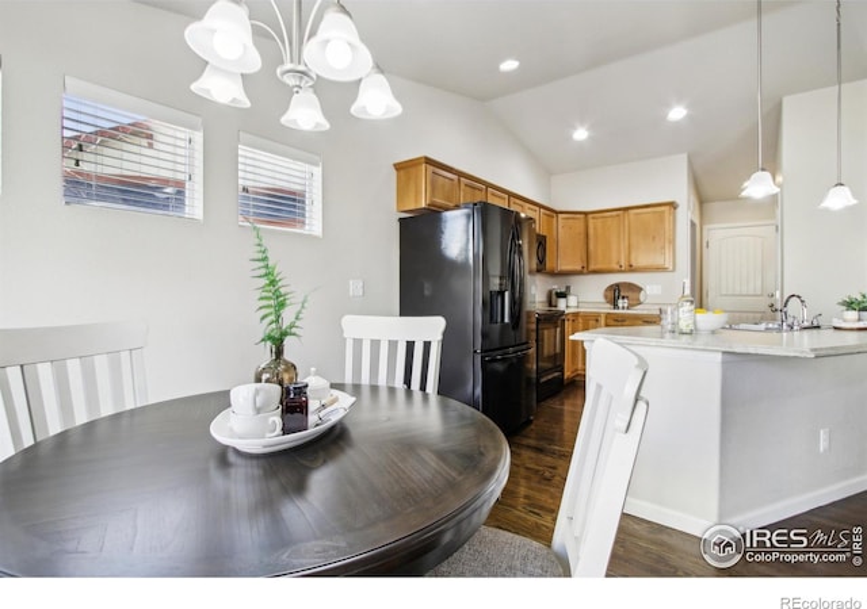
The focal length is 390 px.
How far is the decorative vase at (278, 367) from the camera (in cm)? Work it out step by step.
Opposite edges: (282, 342), (282, 387)
True size ≈ 13.0 cm
Size in the image = 387 - 342 = 45 px
Depth = focal length * true size / size in the image = 390 * 13.0 / 45 = 112.7 cm
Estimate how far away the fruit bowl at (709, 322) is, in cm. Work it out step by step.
Opposite edges: (695, 321), (727, 321)
True size ≈ 17.9 cm
Size in the image = 727 - 695 = 32 px
Depth = focal length * true size / size in the image = 390 * 17.9 / 32 = 218.2 cm
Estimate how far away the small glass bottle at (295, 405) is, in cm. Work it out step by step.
Opposite edges: (295, 382), (295, 433)
True size ≈ 12.2 cm
Size in the image = 433 - 382 = 51 px
Depth = focal length * true size / size in the image = 390 * 12.2 / 51 = 93.3 cm
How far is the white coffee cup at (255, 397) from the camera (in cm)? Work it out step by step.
Opposite edges: (229, 398), (280, 398)
True size ≈ 11.5 cm
Size in the image = 280 - 229 = 51 px
Depth = focal length * true size / size in the image = 390 * 11.5 / 51 = 87.9 cm
